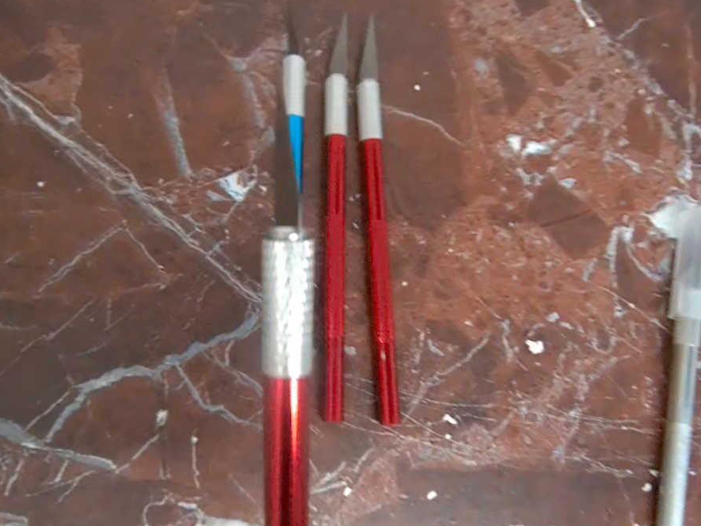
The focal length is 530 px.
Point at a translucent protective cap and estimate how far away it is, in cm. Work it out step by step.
Location: (697, 226)
Edge pixels: (689, 318), (698, 205)
Size in pixels = √((698 − 689)² + (318 − 205)²) = 113 px
True size ≈ 4.1 cm
Distance from the camera = focal length × true size / size in pixels = 530 × 4.1 / 113 = 19.2 cm
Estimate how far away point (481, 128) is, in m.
0.202
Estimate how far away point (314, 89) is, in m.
0.195
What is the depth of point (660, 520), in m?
0.193
